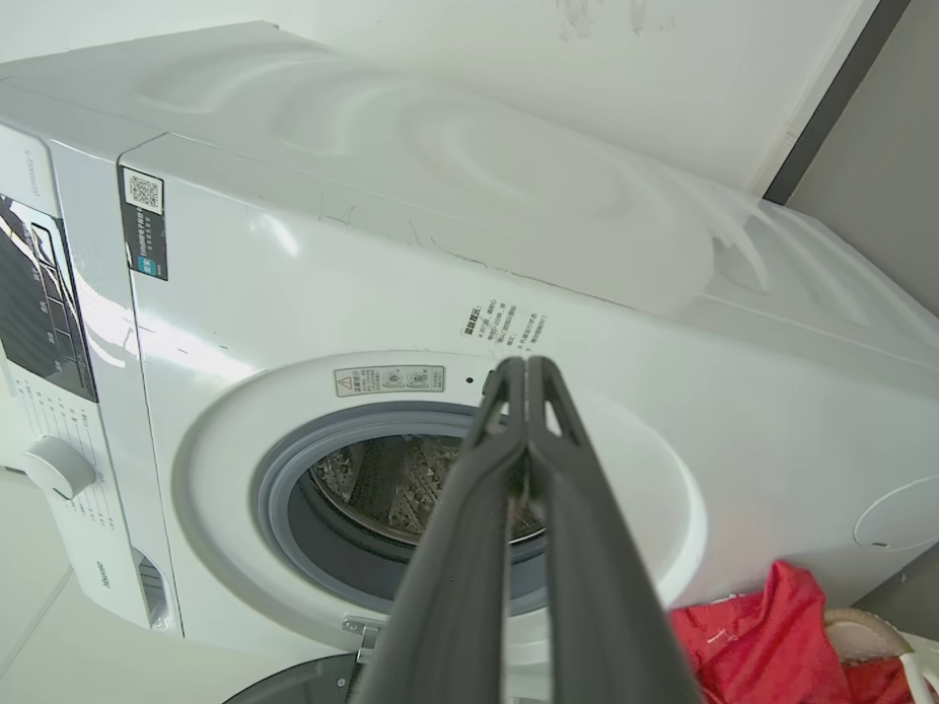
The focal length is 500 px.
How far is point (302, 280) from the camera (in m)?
0.300
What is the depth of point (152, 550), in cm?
48.4
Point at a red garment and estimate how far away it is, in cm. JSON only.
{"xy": [764, 659], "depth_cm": 46.1}
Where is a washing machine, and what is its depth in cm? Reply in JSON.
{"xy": [282, 230], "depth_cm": 28.3}
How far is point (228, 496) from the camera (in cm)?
45.1
